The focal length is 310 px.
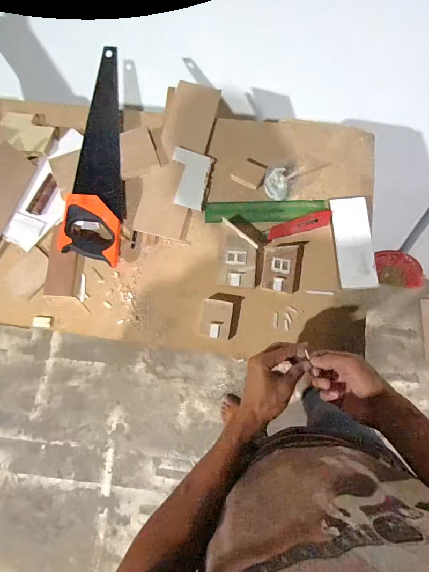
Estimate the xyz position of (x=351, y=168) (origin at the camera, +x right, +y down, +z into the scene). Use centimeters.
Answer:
(30.2, -25.9, 69.0)

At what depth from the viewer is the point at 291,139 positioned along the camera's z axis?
71.2 cm

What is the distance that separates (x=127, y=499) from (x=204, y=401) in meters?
0.501

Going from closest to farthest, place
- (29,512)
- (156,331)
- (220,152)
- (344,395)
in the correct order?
(344,395), (156,331), (220,152), (29,512)

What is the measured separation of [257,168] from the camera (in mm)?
658

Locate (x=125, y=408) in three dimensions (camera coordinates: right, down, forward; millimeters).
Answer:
(-369, 507, 1292)

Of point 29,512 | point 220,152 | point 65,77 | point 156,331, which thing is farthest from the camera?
point 29,512

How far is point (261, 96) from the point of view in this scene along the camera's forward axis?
1.000 metres

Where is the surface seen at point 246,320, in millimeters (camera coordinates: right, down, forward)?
(64, 67, 618)

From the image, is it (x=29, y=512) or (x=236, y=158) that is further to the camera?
(x=29, y=512)

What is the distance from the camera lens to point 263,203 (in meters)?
0.668

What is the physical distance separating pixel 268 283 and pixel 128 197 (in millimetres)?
351

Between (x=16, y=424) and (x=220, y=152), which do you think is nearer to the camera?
(x=220, y=152)

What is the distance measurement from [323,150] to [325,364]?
486 millimetres

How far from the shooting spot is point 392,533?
252 millimetres

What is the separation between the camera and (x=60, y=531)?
1.272 metres

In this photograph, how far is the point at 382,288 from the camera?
55.18 inches

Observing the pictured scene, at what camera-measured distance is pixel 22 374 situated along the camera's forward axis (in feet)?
4.468

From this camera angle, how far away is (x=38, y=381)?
1.383 meters

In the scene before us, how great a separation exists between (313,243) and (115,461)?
1223mm

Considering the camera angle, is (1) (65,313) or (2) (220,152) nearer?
(1) (65,313)

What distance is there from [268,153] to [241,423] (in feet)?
1.870

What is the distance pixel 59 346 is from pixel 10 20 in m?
1.153
